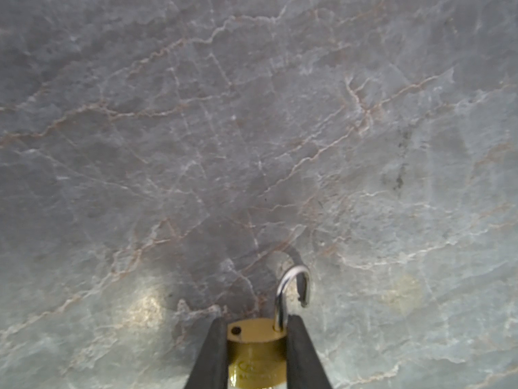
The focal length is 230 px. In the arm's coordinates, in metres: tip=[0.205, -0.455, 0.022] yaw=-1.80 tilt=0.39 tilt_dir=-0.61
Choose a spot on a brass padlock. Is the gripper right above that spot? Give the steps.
Brass padlock: at (256, 353)
Spot straight below the gripper: (250, 334)
Offset right in the image ≈ 0.002 m
Offset up in the image ≈ -0.003 m
Image right, in the arm's axes = (cos(yaw), sin(yaw)) = (cos(-1.80), sin(-1.80)) = (-0.227, -0.974)
Image up, in the arm's axes = (-sin(yaw), cos(yaw)) = (0.974, -0.227)
Move = offset right × image right + offset up × image up = 0.002 × (-0.227, -0.974) + (-0.003) × (0.974, -0.227) = (-0.003, -0.001) m
Target = tip + move = (0.205, -0.455) + (-0.003, -0.001) = (0.202, -0.456) m
Length of the move = √((-0.003)² + (-0.001)²) = 0.003 m
Lined up (within 0.02 m)? 0.003 < 0.02, so yes
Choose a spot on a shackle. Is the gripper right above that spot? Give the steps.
Shackle: at (296, 283)
Spot straight below the gripper: (250, 334)
Offset right in the image ≈ 0.022 m
Offset up in the image ≈ 0.015 m
Image right, in the arm's axes = (cos(yaw), sin(yaw)) = (cos(-1.80), sin(-1.80)) = (-0.227, -0.974)
Image up, in the arm's axes = (-sin(yaw), cos(yaw)) = (0.974, -0.227)
Move = offset right × image right + offset up × image up = 0.022 × (-0.227, -0.974) + 0.015 × (0.974, -0.227) = (0.010, -0.025) m
Target = tip + move = (0.205, -0.455) + (0.010, -0.025) = (0.215, -0.480) m
Length of the move = √(0.010² + (-0.025)²) = 0.027 m
Lined up (within 0.02 m)? 0.027 ≥ 0.02, so no
